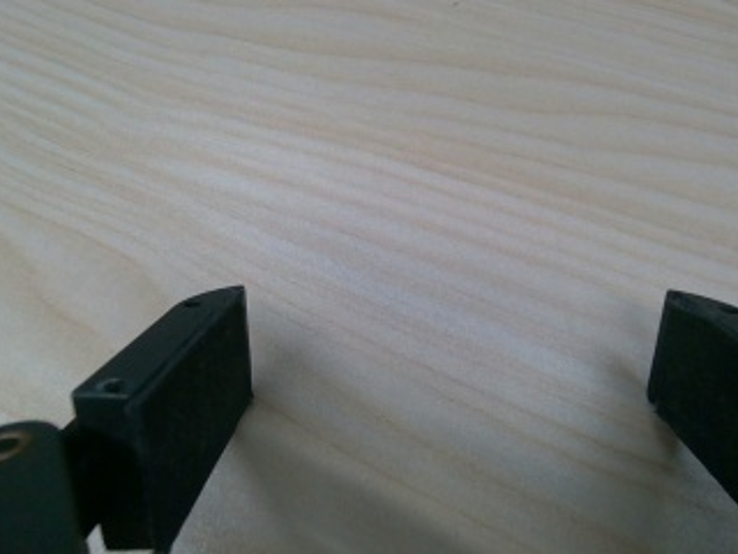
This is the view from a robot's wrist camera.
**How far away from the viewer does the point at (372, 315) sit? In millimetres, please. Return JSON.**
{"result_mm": 110}

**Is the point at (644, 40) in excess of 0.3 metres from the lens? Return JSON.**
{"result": false}

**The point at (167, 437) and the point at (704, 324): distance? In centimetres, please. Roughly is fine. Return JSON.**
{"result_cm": 8}

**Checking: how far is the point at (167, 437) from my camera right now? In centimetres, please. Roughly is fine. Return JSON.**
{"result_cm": 6}

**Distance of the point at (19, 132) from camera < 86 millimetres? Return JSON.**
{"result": false}

